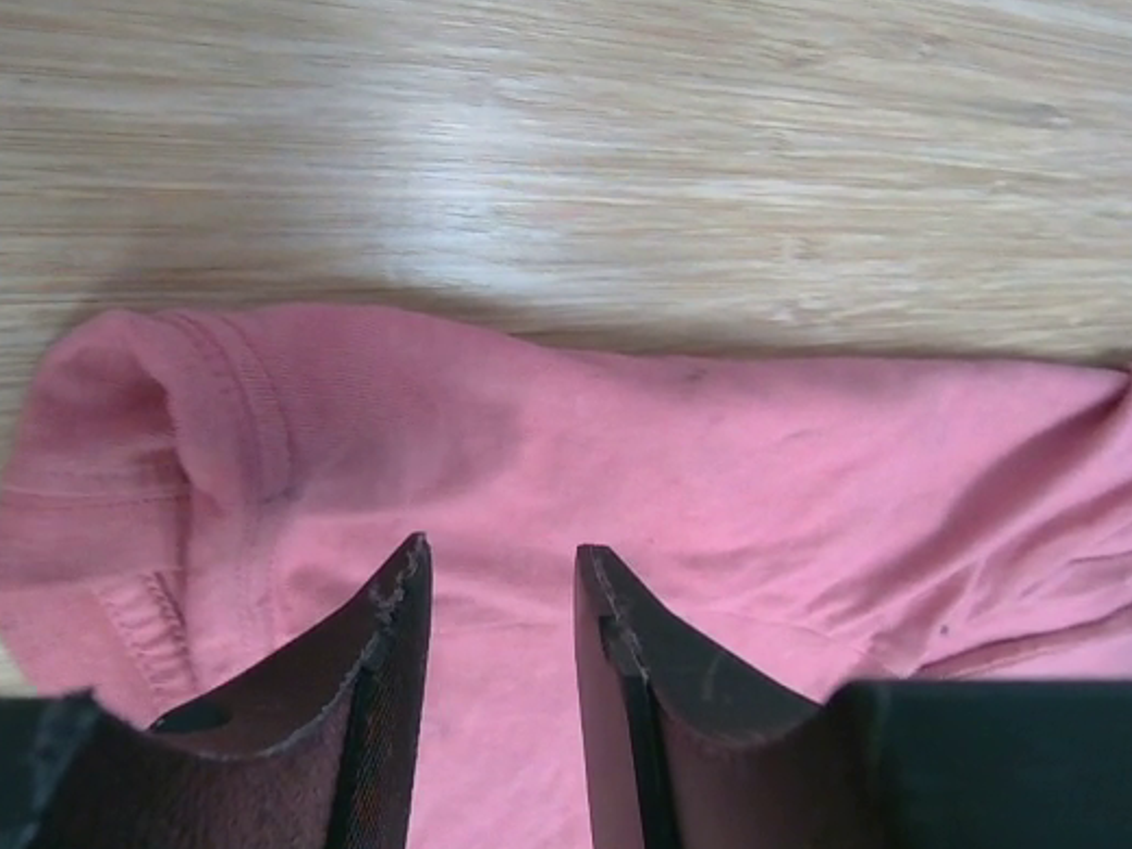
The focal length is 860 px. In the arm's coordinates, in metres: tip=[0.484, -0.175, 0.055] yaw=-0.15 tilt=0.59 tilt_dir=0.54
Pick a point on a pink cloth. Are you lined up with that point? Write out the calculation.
Pink cloth: pixel (845, 517)
Spot straight below the gripper: (444, 477)
Gap right in the picture ≈ 0.123 m
Gap up in the picture ≈ -0.048 m
Picture right, in the arm's axes = (cos(yaw), sin(yaw)) = (cos(-0.15), sin(-0.15)) = (0.989, -0.149)
Picture up, in the arm's axes = (-sin(yaw), cos(yaw)) = (0.149, 0.989)
Move = gap right × picture right + gap up × picture up = 0.123 × (0.989, -0.149) + (-0.048) × (0.149, 0.989) = (0.114, -0.066) m
Target = tip + move = (0.484, -0.175) + (0.114, -0.066) = (0.598, -0.241) m
Distance to move = √(0.114² + (-0.066)²) = 0.132 m
Lined up (within 0.02 m)? 0.132 ≥ 0.02, so no
